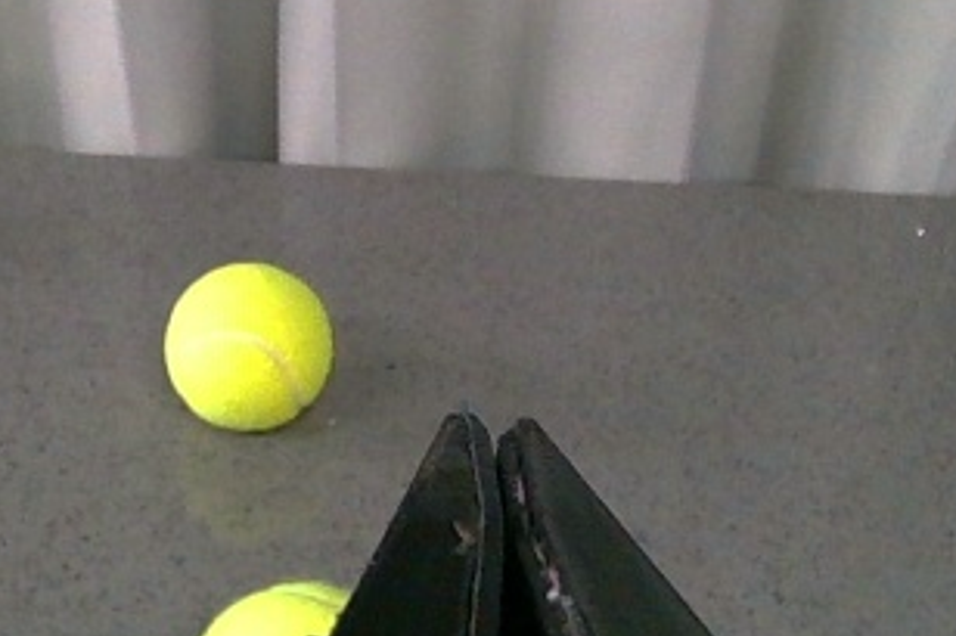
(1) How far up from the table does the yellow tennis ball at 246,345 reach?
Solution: 6.6 centimetres.
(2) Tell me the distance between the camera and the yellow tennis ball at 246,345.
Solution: 48.8 centimetres.
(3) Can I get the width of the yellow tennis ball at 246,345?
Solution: 6.7 centimetres.
